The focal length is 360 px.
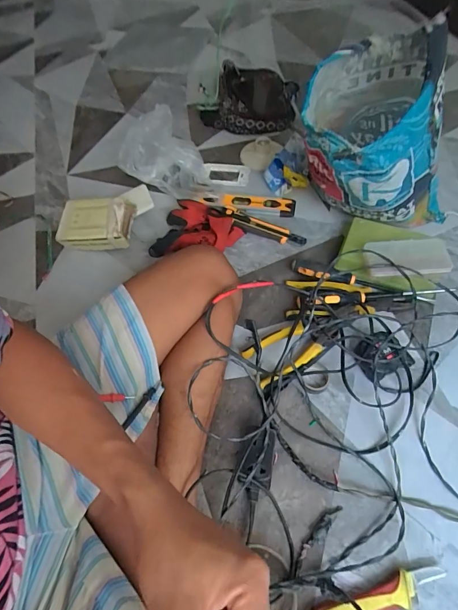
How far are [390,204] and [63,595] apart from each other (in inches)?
26.01

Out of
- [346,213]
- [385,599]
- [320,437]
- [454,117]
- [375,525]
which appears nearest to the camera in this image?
[385,599]

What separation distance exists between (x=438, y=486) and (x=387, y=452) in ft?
0.233

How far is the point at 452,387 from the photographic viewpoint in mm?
535

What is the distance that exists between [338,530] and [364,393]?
7.33 inches

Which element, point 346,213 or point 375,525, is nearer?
point 375,525

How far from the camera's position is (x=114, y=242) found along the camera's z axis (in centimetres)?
68.8

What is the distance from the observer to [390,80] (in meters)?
0.569

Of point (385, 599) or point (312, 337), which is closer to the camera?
point (385, 599)

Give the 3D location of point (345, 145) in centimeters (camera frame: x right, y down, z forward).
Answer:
(14.2, -19.5, 43.8)

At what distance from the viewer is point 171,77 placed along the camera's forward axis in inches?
41.07

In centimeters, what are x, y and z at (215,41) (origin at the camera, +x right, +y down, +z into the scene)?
(-4.6, -87.1, 118.6)

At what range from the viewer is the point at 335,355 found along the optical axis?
55.2cm

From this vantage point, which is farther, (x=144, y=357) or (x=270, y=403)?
(x=270, y=403)

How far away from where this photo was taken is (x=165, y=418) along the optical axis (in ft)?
1.513

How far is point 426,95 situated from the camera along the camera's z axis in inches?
17.02

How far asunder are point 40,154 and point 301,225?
0.688 metres

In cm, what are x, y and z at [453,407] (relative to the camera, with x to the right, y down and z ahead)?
(32.6, 14.9, 52.0)

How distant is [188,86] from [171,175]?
0.407 metres

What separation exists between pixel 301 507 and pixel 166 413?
215 millimetres

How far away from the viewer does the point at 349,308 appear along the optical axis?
1.934ft

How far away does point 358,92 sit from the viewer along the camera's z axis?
0.594 meters

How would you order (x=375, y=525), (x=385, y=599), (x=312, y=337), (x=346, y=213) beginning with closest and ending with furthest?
(x=385, y=599)
(x=375, y=525)
(x=312, y=337)
(x=346, y=213)
